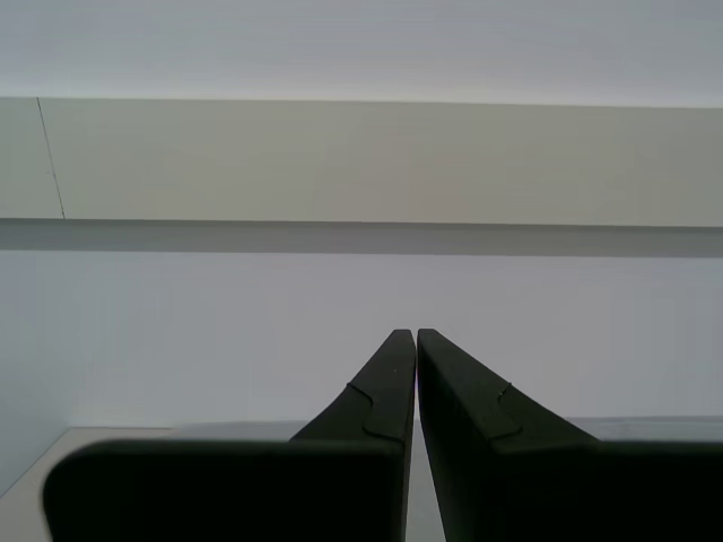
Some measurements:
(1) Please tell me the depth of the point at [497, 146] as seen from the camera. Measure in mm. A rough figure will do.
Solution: 433 mm
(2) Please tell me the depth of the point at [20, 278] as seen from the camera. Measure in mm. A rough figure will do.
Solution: 528 mm
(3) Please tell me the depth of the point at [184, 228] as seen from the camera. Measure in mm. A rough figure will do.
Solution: 512 mm
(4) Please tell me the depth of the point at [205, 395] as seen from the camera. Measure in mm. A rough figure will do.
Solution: 589 mm
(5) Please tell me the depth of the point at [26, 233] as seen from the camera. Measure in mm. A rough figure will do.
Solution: 509 mm
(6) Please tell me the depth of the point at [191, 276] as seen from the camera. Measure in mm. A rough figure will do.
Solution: 533 mm
